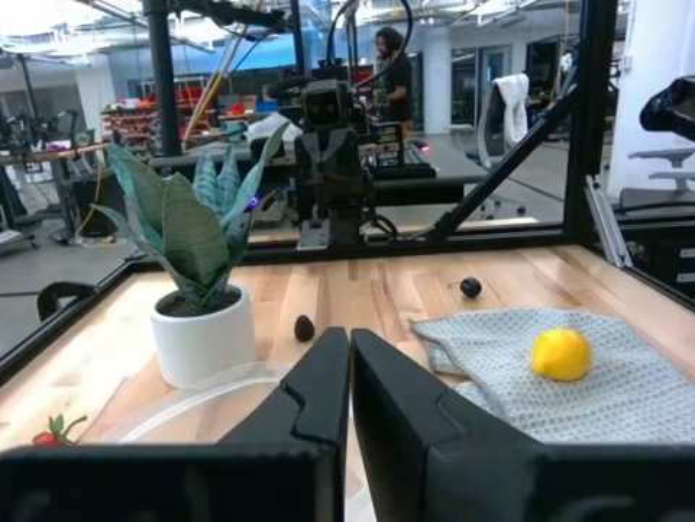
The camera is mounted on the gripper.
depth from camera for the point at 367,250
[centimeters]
around 73.5 cm

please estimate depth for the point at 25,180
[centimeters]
around 359.5 cm

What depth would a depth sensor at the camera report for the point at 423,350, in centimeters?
around 47.1 cm

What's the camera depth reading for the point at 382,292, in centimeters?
around 60.6 cm

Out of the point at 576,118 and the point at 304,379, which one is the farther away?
the point at 576,118

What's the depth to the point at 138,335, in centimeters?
around 50.5 cm

